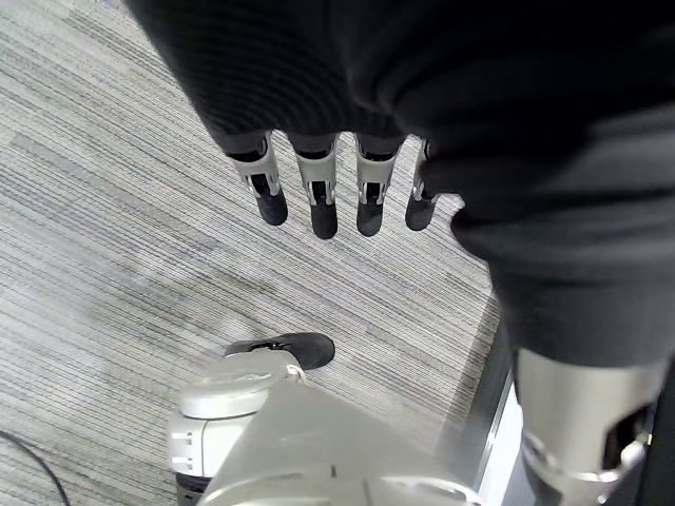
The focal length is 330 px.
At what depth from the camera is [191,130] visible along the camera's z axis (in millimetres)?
521

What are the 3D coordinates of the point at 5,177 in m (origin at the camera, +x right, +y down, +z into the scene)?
(-0.473, -0.132, 0.456)

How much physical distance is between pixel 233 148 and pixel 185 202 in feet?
1.524

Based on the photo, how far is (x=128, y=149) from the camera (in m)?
0.498

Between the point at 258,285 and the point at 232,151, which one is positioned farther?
the point at 258,285

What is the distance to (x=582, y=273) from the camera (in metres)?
0.052

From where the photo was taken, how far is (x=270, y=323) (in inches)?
21.05

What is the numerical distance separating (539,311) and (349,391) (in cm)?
53.1

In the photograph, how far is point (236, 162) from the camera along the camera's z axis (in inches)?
4.99

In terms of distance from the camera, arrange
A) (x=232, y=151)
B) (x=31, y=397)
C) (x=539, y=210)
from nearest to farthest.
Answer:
(x=539, y=210) → (x=232, y=151) → (x=31, y=397)

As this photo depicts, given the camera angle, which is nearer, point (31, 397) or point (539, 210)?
point (539, 210)

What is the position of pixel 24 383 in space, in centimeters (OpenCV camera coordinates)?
(-44.0, 15.3, 45.1)

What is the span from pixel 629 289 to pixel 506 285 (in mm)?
18

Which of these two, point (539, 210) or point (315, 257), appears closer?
point (539, 210)

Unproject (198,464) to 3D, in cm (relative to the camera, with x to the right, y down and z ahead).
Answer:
(-8.9, 11.8, 20.3)

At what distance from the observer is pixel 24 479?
1.446 ft

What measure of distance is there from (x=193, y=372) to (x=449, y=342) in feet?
1.424

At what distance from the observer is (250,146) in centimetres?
10.8

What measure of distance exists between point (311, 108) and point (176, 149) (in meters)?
0.529

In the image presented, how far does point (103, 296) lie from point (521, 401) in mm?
564

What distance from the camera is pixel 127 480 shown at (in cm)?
47.4

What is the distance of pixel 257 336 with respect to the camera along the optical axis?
529 mm

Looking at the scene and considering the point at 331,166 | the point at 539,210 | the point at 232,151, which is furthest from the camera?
the point at 331,166
